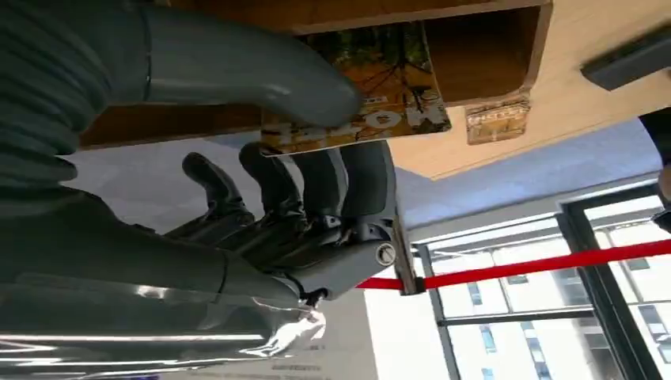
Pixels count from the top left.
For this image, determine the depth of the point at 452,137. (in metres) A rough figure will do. 0.43
